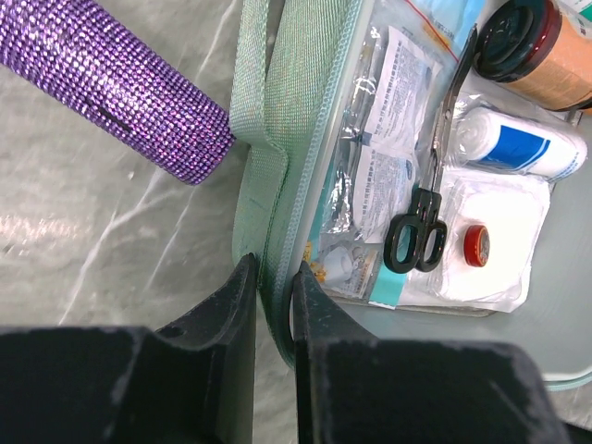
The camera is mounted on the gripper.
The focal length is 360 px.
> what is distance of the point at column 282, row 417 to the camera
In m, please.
~0.241 metres
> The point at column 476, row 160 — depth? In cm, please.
~22.1 centimetres
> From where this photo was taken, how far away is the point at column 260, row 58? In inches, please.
~6.4 inches
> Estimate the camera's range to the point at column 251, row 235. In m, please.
~0.159 metres
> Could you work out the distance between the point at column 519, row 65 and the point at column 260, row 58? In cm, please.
~14.1 centimetres
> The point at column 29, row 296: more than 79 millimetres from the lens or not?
yes
